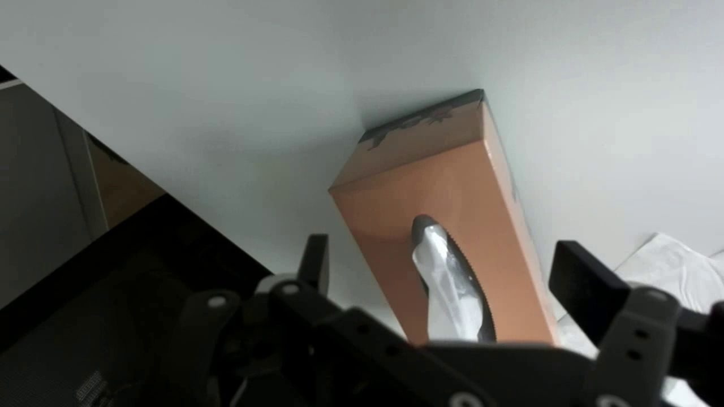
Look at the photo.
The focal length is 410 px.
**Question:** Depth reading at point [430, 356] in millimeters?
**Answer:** ~81 mm

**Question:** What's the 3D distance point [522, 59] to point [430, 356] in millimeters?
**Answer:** ~314 mm

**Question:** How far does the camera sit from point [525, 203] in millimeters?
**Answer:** ~399 mm

